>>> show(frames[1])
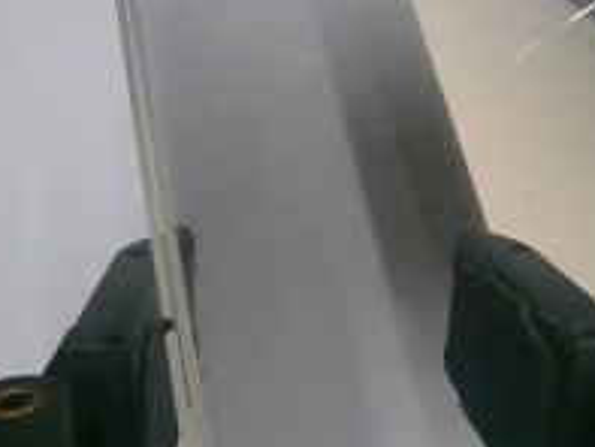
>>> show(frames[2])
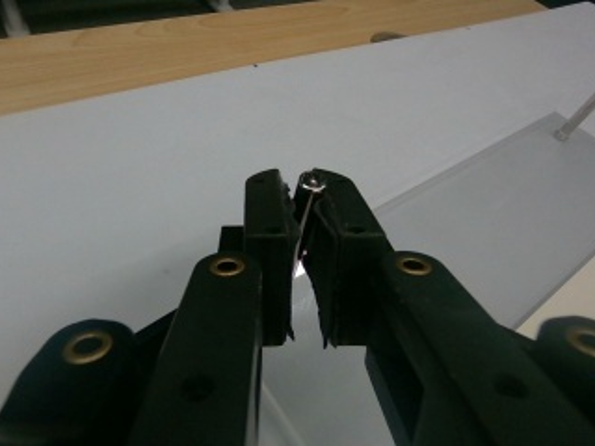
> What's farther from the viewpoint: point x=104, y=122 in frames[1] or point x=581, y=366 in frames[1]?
point x=104, y=122 in frames[1]
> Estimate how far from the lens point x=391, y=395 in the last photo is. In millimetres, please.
~74 millimeters
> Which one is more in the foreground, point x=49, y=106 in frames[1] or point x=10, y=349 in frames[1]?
point x=10, y=349 in frames[1]
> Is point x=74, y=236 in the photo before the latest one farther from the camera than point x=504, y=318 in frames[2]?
yep
